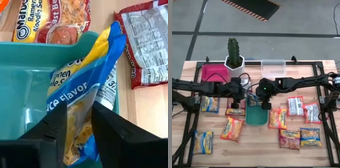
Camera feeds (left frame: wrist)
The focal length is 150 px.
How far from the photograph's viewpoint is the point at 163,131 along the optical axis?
8.65 inches

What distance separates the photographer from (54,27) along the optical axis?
206 mm

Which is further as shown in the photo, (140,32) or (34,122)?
(140,32)

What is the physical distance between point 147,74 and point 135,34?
2.39 inches

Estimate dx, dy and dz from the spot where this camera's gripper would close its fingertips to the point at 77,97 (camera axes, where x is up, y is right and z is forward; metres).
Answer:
(0.008, -0.004, 0.001)

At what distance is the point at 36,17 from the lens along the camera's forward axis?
212 millimetres

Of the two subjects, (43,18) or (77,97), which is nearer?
(77,97)

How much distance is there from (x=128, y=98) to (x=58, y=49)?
121 millimetres

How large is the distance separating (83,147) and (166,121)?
6.61 inches

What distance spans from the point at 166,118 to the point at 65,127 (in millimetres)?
189

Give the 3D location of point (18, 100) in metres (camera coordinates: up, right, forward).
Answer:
(-0.022, -0.089, 0.198)

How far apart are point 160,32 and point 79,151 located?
0.637ft

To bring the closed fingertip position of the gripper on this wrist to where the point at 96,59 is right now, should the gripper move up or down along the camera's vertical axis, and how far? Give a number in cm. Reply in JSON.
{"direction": "up", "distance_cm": 3.4}

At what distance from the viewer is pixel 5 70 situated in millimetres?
206

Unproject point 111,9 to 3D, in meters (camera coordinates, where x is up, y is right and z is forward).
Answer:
(0.127, 0.046, 0.263)

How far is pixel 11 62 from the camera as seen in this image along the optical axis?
0.655ft

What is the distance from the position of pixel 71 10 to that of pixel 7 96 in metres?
0.151

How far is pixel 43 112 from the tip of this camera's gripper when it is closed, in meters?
0.106

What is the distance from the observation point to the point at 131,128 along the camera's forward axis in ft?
0.226

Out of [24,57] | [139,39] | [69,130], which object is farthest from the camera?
[139,39]

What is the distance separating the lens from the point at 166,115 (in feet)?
0.743

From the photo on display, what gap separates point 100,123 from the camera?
85mm

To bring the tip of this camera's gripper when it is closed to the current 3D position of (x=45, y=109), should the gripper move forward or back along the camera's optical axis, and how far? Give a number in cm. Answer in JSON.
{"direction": "forward", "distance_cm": 9.1}

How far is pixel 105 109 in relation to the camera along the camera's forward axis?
91mm

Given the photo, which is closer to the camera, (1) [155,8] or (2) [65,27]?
(2) [65,27]

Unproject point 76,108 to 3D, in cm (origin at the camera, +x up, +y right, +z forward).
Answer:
(-1.7, -0.6, 10.8)

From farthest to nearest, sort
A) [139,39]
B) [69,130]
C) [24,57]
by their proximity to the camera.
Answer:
[139,39], [24,57], [69,130]
